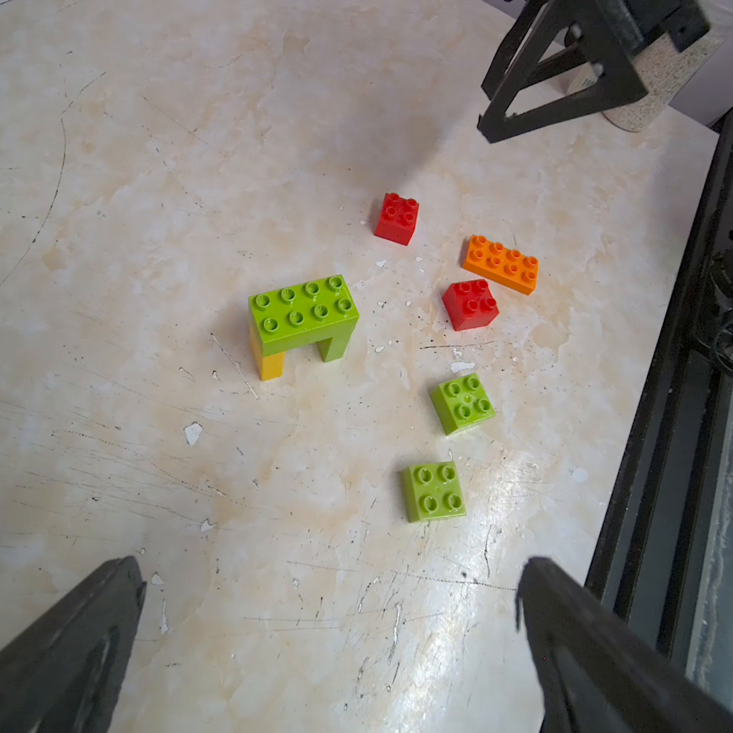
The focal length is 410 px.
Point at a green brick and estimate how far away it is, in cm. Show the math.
Position in the image: (433, 495)
Opposite edges: (405, 495), (461, 488)
Size in the image = sqrt((461 - 405)**2 + (495 - 488)**2) = 56 px
Real size ~ 3.6 cm
Distance from the camera = focal length * real size / size in the image = 410 * 3.6 / 56 = 26.4 cm
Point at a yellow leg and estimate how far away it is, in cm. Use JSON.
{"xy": [270, 364], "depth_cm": 27.3}
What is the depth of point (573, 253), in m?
0.39
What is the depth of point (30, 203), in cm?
32.4
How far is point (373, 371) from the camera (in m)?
0.31
